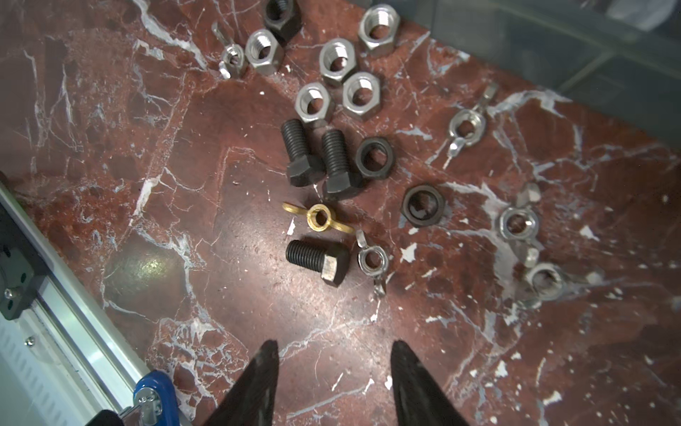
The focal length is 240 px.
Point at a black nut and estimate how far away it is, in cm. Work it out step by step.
Location: (282, 21)
Endpoints: (263, 22), (301, 22)
Span in pixels = 301 − 263 = 38 px
Real span ≈ 2.6 cm
Distance = focal length × real span ÷ span in pixels = 240 × 2.6 ÷ 38 = 16.4 cm
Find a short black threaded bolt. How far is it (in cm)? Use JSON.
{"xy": [330, 262], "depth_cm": 14.6}
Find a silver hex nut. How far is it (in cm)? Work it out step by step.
Location: (266, 61)
Endpoints: (250, 62), (278, 42)
Span in pixels = √((278 − 250)² + (62 − 42)²) = 34 px
Real span ≈ 2.4 cm
Distance = focal length × real span ÷ span in pixels = 240 × 2.4 ÷ 34 = 16.9 cm
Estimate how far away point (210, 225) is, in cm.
19.4
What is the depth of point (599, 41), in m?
0.094
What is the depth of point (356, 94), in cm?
16.3
